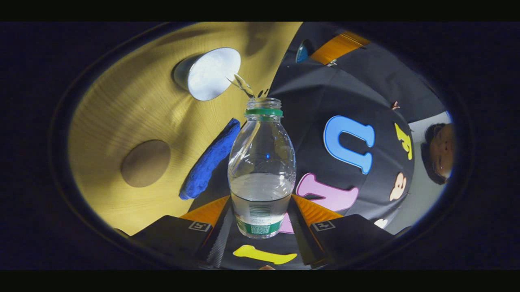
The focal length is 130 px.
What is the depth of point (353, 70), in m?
0.359
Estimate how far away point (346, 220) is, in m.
0.069
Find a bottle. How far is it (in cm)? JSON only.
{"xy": [262, 158], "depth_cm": 9.8}
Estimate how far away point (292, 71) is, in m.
0.435
